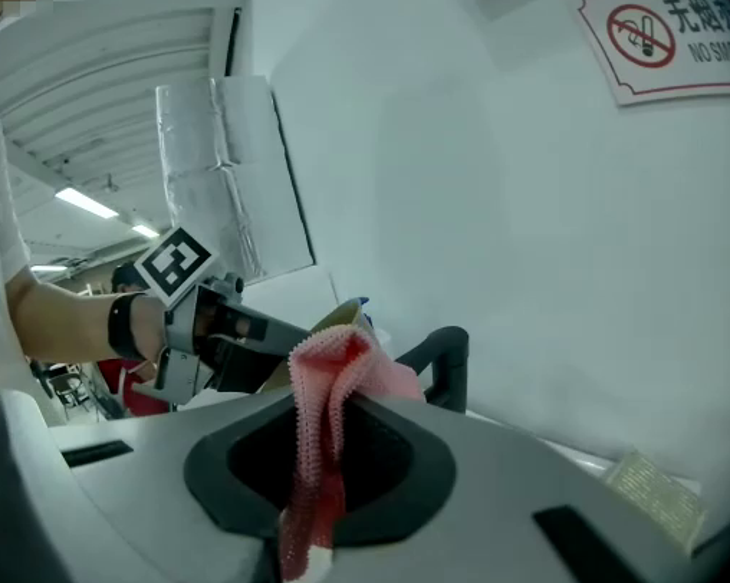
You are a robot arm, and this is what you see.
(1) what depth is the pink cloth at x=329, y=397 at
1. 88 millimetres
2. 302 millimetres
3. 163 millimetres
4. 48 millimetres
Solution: 1. 88 millimetres
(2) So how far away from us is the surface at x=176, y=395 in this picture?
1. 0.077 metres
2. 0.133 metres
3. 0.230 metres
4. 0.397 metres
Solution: 2. 0.133 metres
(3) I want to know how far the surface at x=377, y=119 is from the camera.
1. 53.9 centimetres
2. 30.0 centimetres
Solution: 2. 30.0 centimetres
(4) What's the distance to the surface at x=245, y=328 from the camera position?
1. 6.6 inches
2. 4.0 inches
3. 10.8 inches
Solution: 1. 6.6 inches
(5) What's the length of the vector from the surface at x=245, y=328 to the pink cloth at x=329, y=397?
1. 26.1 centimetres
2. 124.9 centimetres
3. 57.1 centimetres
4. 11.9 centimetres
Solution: 4. 11.9 centimetres
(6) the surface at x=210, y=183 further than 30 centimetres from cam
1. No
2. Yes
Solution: 2. Yes
